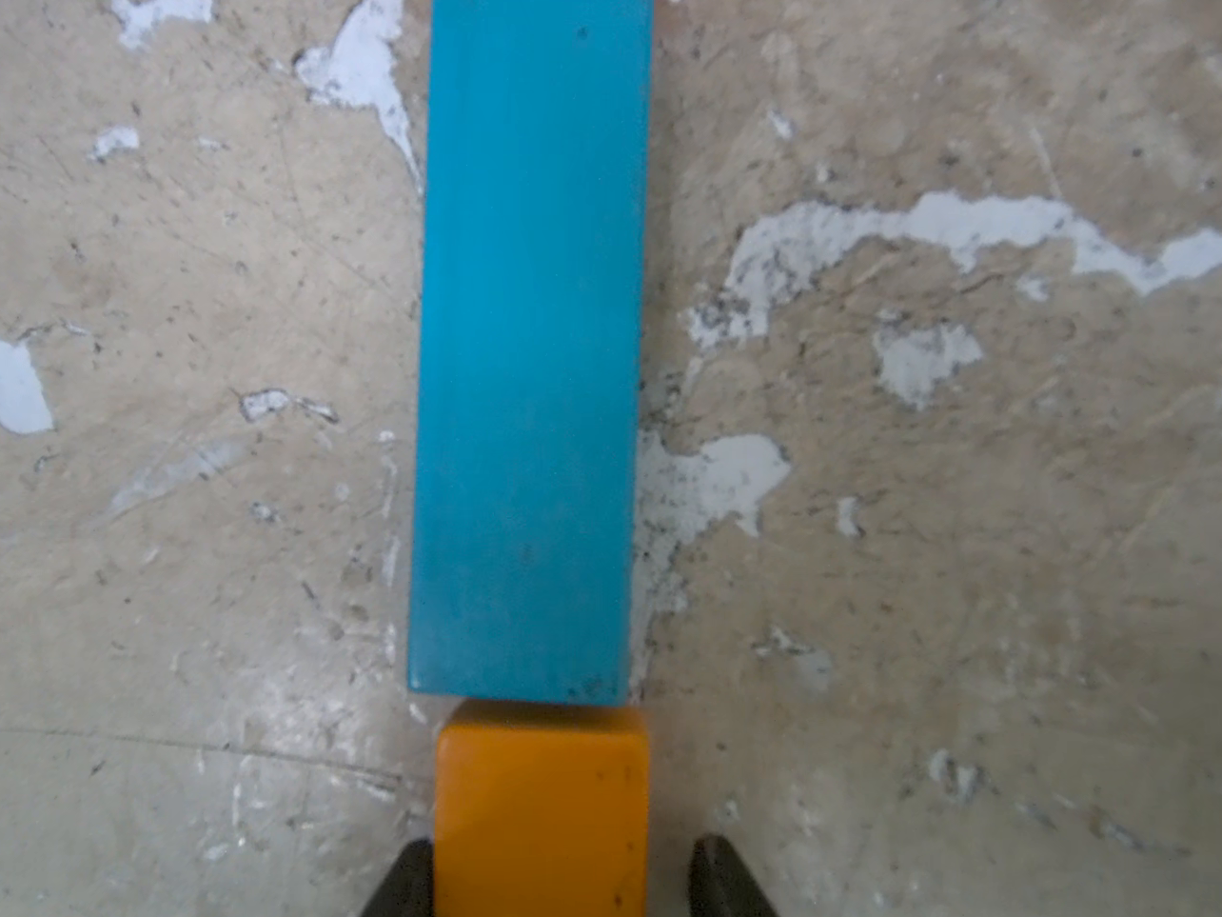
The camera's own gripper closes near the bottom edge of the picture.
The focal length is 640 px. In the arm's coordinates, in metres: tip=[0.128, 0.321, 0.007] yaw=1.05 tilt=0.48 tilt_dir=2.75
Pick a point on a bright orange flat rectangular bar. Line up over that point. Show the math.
Bright orange flat rectangular bar: pixel (542, 883)
Where the gripper would land: (562, 877)
Offset right in the picture ≈ -0.002 m
Offset up in the picture ≈ 0.005 m
Picture right, in the arm's axes = (cos(yaw), sin(yaw)) = (cos(1.05), sin(1.05)) = (0.498, 0.867)
Picture up, in the arm's axes = (-sin(yaw), cos(yaw)) = (-0.867, 0.498)
Move = offset right * picture right + offset up * picture up = -0.002 * (0.498, 0.867) + 0.005 * (-0.867, 0.498) = (-0.005, 0.001) m
Target = tip + move = (0.128, 0.321) + (-0.005, 0.001) = (0.123, 0.322) m
Distance to move = sqrt((-0.005)^2 + 0.001^2) = 0.005 m
Lined up to begin with (within 0.02 m)? 0.005 < 0.02, so yes
